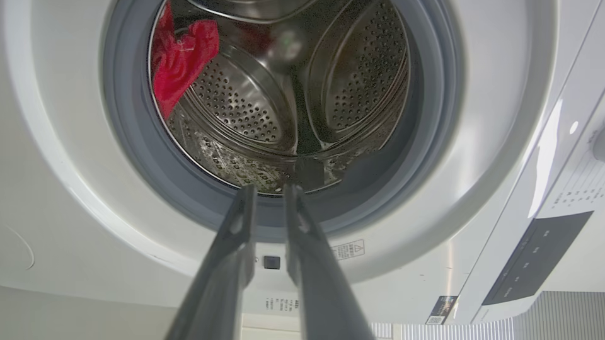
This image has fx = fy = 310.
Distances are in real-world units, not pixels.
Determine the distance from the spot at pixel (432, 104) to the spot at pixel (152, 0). About 10.6 inches.
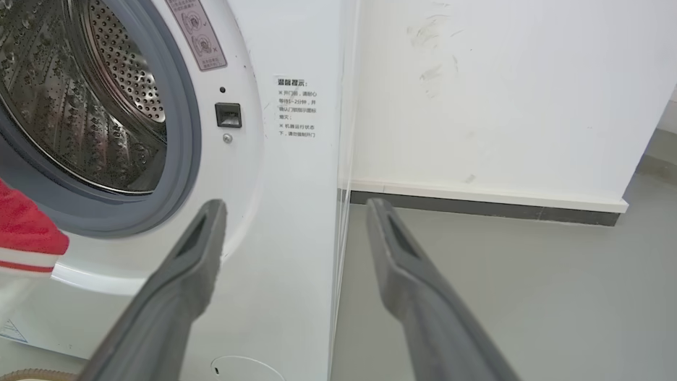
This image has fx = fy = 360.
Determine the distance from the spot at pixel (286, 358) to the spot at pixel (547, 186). About 30.9 inches.
